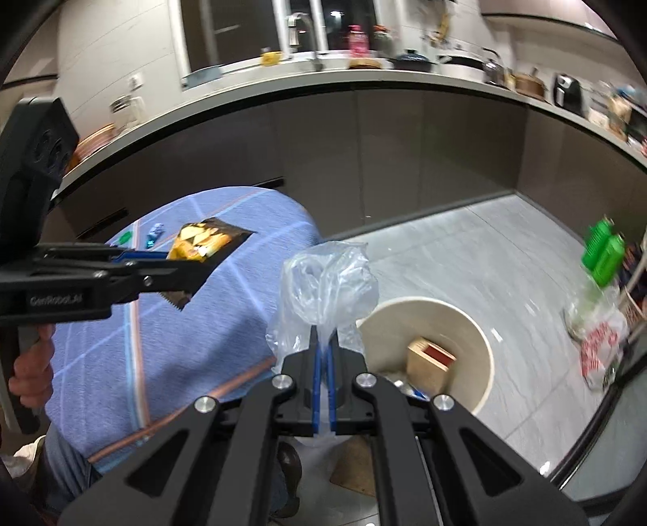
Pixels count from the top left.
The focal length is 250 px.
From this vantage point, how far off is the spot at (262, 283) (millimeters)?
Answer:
255 millimeters
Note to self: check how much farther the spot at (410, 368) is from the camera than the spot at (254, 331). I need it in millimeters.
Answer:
178 millimeters
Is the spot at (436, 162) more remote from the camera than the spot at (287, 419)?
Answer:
yes
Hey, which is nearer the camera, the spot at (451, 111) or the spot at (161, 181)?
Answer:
the spot at (161, 181)
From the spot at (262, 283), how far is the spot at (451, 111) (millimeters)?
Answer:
1236 millimeters
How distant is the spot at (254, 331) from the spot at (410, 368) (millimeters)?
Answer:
298 millimeters
